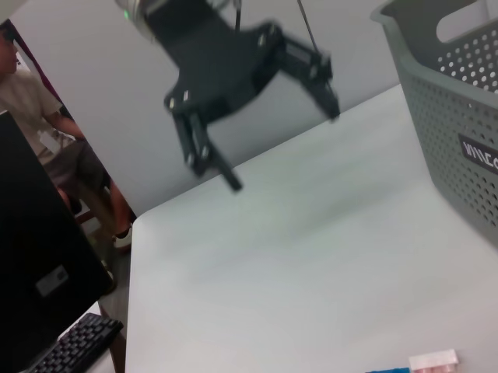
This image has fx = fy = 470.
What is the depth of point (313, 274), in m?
0.467
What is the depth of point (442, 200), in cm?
48.1
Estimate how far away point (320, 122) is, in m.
0.810
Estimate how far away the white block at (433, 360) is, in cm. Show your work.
Real size ~ 3.2 cm
Endpoints: (409, 360), (458, 360)
Apparent size = 458 - 409 = 49 px
Depth = focal length * real size / apparent size = 470 * 3.2 / 49 = 30.7 cm
